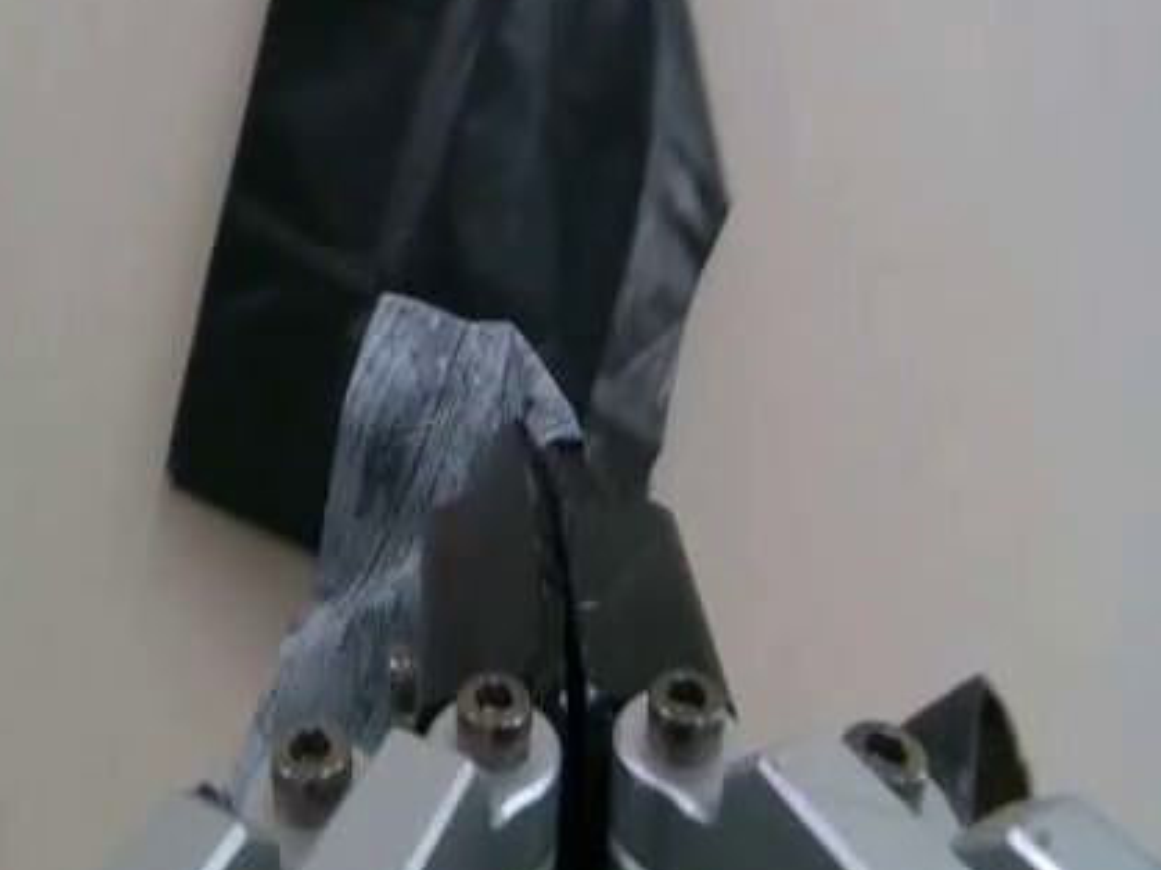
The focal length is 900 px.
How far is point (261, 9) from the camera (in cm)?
48.5
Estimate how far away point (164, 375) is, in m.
0.513
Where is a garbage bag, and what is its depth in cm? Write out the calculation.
Position in the image: (477, 137)
Endpoints: (245, 120), (717, 229)
Apparent size = sqrt((717 - 245)^2 + (229 - 120)^2) = 484 px
Real size: about 28.7 cm
Distance from the camera = focal length * real size / apparent size = 900 * 28.7 / 484 = 53.4 cm
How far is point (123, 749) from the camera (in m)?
0.556
